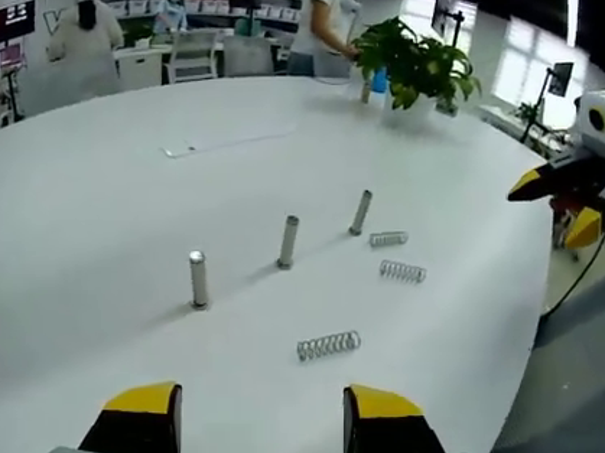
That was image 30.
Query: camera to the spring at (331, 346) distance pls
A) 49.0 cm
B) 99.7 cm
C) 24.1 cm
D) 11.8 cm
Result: C)
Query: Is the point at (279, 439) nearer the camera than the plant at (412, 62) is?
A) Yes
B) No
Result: A)
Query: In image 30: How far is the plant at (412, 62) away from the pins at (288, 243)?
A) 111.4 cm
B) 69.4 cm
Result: B)
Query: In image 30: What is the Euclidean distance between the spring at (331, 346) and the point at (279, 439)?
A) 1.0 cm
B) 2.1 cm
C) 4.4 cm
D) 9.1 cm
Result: D)
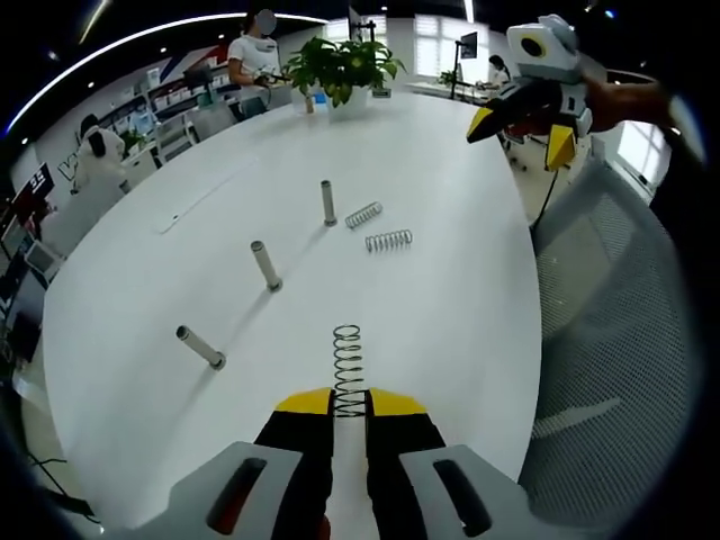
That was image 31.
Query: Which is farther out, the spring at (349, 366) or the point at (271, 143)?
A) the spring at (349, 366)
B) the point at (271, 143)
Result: B)
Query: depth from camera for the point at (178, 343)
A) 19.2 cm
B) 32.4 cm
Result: A)
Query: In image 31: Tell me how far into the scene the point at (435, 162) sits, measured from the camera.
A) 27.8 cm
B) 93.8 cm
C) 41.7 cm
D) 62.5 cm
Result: C)
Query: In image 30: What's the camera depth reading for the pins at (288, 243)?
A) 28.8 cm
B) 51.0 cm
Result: A)
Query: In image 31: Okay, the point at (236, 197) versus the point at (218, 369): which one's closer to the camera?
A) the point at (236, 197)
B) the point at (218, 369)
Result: B)
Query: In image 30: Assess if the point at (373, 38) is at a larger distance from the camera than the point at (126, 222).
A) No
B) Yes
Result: B)
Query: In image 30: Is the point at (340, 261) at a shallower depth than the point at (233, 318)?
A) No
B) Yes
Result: A)
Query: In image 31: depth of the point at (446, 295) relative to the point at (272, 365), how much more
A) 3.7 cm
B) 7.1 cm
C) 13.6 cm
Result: A)
